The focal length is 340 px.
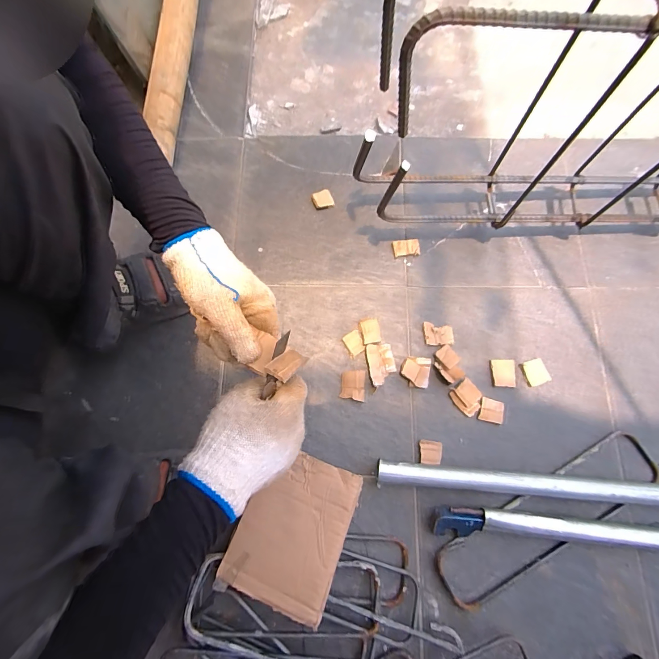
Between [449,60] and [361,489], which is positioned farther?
[449,60]

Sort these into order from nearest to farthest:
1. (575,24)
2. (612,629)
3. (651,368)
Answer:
(575,24) → (612,629) → (651,368)

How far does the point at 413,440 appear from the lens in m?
0.51

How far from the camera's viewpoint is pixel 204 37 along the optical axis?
0.70 meters

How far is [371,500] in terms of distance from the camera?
19.23 inches

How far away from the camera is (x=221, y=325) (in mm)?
312

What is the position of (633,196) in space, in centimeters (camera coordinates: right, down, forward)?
(54.3, -23.8, 60.0)

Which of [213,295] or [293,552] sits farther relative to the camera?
[293,552]

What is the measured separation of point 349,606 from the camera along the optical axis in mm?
432

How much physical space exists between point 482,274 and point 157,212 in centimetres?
49.0

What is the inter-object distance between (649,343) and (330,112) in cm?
69.6

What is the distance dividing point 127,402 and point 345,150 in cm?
58.2

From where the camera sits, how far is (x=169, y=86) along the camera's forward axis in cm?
59.4

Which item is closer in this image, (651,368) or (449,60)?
(651,368)

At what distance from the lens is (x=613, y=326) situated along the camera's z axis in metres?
0.54

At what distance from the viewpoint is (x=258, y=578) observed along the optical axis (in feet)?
1.40

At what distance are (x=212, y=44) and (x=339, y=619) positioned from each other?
40.50 inches

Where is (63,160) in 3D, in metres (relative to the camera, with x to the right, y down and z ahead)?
(-0.174, -0.111, 0.221)

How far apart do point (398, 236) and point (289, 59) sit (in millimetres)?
473

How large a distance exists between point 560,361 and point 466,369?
150mm

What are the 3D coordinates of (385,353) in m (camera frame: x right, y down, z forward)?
(0.090, 0.038, 0.536)

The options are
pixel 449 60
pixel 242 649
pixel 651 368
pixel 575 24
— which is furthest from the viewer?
pixel 449 60

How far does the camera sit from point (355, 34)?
73.2 centimetres
